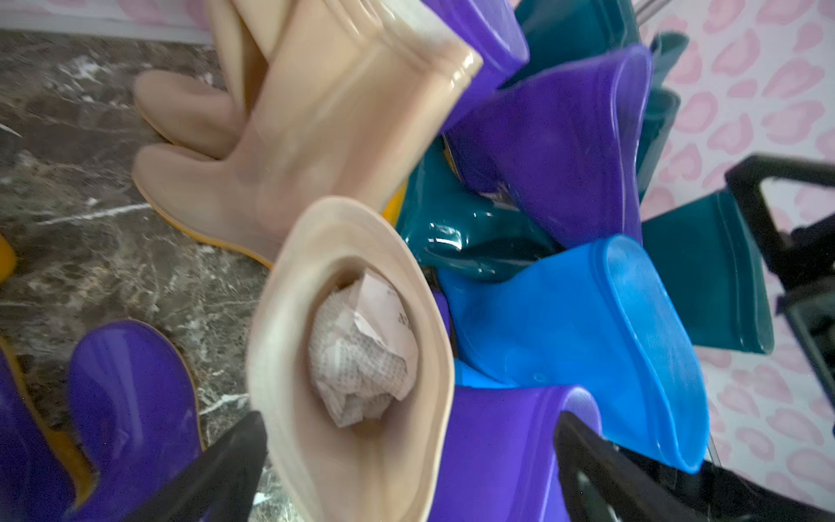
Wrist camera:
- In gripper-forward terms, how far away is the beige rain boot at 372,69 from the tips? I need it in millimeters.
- approximately 180 millimeters
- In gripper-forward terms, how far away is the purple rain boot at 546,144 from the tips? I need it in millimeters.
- approximately 206 millimeters
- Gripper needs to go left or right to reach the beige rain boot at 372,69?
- left
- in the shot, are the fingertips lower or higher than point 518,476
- higher
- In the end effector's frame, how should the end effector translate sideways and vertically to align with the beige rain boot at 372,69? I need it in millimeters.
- left 25 millimeters and up 108 millimeters
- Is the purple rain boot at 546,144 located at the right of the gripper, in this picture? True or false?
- true
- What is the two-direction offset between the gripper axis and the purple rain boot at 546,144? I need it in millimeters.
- right 120 millimeters and up 58 millimeters
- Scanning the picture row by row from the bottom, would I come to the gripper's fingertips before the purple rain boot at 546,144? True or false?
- true
